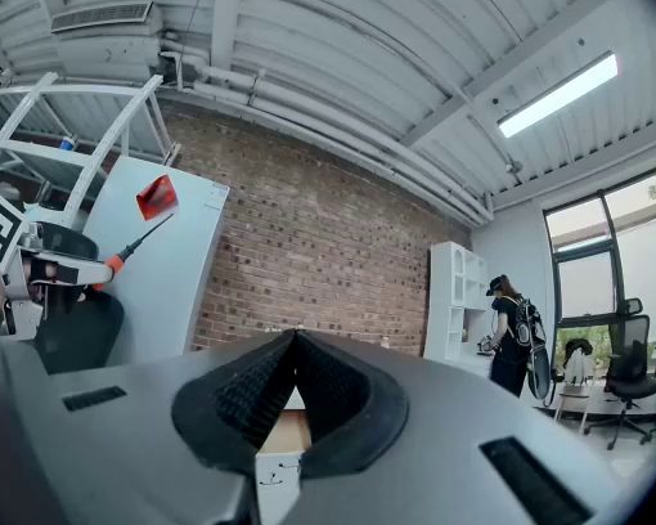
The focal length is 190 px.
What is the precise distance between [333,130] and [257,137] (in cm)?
65.7

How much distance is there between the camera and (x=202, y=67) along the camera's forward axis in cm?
77.5

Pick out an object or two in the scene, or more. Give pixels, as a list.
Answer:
- screwdriver [124,251]

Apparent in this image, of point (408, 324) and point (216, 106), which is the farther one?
point (408, 324)

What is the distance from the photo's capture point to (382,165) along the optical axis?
1.77 m

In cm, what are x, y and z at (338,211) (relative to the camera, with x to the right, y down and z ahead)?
(10.1, -43.9, 165.7)

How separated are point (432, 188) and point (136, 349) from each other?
2.62 m

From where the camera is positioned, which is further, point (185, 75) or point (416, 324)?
point (416, 324)

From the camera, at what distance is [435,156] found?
195.4 cm

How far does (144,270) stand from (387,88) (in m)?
2.08

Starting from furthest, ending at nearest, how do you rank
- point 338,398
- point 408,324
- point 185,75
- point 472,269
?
point 472,269 → point 408,324 → point 185,75 → point 338,398

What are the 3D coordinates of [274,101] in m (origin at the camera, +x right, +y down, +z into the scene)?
(-0.399, -1.308, 1.219)

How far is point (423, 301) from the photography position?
6.712 ft

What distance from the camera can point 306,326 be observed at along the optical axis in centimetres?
141.7

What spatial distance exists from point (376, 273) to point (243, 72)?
86.79 inches

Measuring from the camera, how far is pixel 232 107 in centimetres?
122.0

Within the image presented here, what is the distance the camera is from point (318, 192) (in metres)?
1.59

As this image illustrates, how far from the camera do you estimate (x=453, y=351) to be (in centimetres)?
174.6
